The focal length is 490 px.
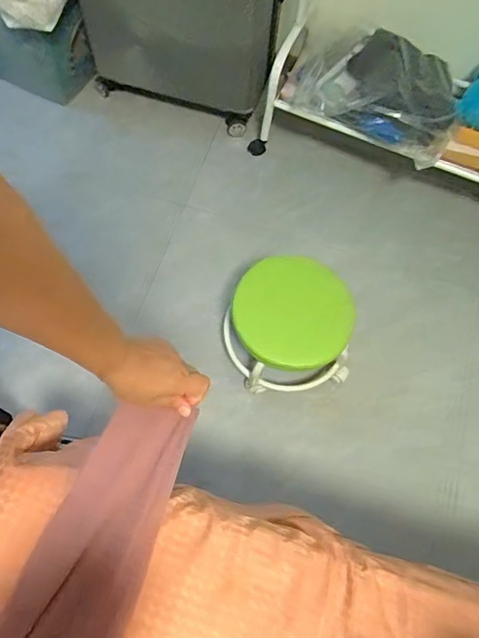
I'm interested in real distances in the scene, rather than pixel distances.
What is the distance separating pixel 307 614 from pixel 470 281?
1.051 m

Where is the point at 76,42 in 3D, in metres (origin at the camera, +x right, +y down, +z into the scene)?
(-0.447, -0.761, 1.352)

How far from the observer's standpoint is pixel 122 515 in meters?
0.513

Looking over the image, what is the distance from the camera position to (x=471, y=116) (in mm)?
1282

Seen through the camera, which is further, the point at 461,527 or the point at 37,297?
the point at 461,527

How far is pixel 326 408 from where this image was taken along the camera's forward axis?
116.1 centimetres

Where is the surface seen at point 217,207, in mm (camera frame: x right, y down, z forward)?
(-60, -305, 1345)

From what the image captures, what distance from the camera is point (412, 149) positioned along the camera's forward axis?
116.2cm

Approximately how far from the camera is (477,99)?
1.288 m

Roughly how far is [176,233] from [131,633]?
0.968 m

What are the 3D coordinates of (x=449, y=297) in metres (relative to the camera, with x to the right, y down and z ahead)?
(0.550, -0.055, 1.287)

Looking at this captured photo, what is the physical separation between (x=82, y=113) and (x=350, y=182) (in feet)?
2.747

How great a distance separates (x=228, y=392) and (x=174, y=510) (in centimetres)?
58.5

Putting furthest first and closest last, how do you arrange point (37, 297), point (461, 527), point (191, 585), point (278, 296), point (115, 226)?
point (115, 226) → point (461, 527) → point (278, 296) → point (191, 585) → point (37, 297)

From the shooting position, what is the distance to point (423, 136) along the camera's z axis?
1140 millimetres

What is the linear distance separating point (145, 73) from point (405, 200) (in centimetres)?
81.6

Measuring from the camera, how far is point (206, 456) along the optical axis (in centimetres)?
112.3

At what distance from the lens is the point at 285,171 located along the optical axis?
1.398 meters

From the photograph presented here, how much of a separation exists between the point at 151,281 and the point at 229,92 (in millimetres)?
583

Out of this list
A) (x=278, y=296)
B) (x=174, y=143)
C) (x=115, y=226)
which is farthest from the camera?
(x=174, y=143)

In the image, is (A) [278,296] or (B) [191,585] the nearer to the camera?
(B) [191,585]

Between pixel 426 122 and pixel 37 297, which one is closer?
pixel 37 297

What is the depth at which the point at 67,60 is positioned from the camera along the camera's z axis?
140.0 cm
